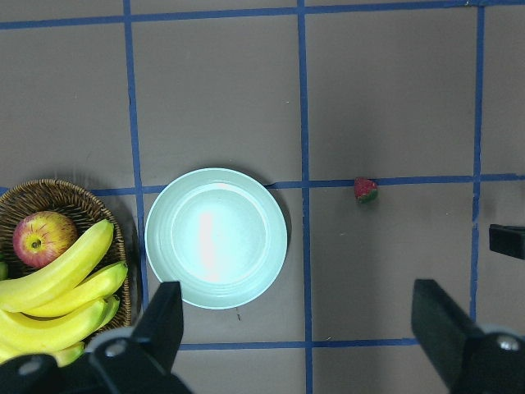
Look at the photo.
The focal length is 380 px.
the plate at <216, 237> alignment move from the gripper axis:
Left by 0.096 metres; down by 0.100 metres.
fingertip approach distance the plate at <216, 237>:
0.373 metres.
